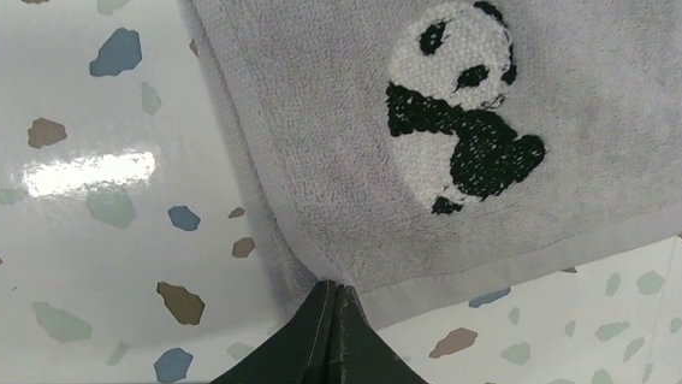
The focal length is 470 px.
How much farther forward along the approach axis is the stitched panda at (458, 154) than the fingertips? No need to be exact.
Projected onto the approach axis, the distance from the fingertips to the stitched panda at (458, 154) comes to 35 millimeters.
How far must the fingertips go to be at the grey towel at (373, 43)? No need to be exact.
Distance from the fingertips to the grey towel at (373, 43): 76 millimeters.
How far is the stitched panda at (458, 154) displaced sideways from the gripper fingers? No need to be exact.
The off-center distance of the stitched panda at (458, 154) from the gripper centerline is 40 millimeters to the right.
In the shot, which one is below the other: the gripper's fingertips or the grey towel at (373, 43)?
The gripper's fingertips appear below the grey towel at (373, 43) in the shot.
